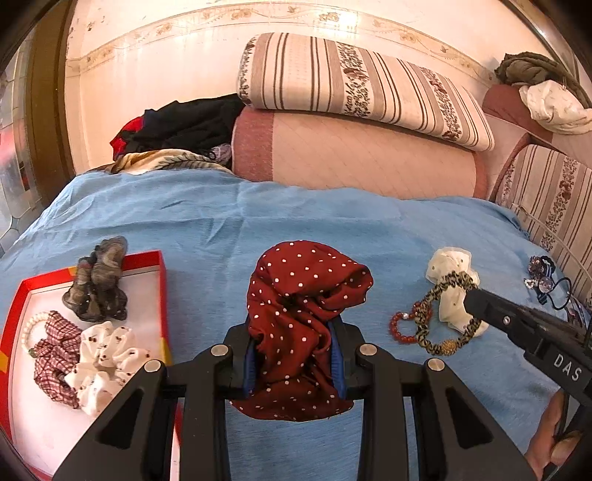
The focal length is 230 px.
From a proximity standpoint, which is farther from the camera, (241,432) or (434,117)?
(434,117)

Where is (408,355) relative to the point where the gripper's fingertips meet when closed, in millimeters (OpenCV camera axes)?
(116, 75, 60)

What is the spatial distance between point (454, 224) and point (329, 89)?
1.326 ft

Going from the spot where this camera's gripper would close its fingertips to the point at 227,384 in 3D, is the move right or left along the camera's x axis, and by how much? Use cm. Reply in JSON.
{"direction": "left", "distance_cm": 2.2}

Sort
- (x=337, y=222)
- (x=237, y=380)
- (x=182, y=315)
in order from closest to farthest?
1. (x=237, y=380)
2. (x=182, y=315)
3. (x=337, y=222)

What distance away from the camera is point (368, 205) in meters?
0.441

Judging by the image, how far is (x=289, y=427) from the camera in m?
0.136

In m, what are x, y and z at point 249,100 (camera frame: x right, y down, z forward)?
(-0.102, -0.330, 0.428)

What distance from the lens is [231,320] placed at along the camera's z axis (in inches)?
8.32

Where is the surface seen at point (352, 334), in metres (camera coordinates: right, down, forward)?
(0.024, 0.036, 0.088)

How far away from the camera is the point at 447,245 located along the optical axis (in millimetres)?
350

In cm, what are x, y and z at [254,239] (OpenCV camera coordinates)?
(-5.6, -1.1, 31.7)

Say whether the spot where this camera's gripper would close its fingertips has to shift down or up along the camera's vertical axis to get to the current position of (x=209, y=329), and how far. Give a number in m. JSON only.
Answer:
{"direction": "down", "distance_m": 0.045}

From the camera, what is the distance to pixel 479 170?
1.734 feet

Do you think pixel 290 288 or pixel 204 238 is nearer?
pixel 290 288

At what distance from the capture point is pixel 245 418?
0.452ft

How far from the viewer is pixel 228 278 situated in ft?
0.842

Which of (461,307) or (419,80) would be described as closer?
(461,307)

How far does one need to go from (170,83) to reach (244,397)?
0.928 meters

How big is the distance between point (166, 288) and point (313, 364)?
21.0 centimetres

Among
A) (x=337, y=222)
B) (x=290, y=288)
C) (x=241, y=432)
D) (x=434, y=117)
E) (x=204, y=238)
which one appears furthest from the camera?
(x=434, y=117)

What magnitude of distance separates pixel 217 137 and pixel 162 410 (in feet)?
2.062

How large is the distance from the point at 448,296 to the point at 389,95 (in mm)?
458

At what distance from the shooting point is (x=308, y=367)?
0.087m

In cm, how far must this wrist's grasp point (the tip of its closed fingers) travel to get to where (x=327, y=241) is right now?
20.7

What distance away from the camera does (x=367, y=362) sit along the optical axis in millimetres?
70

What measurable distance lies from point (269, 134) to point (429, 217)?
0.407 metres
